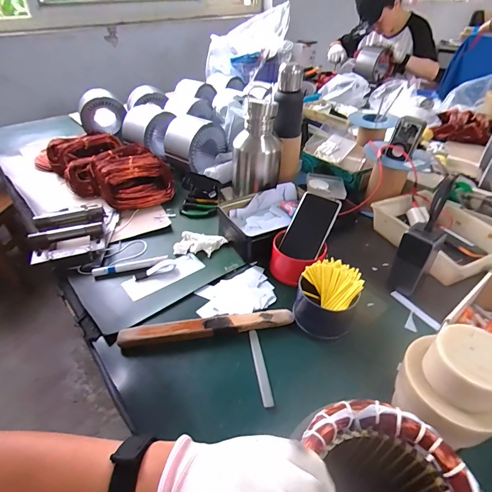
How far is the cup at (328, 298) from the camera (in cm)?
53.7
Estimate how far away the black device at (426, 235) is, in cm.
55.8
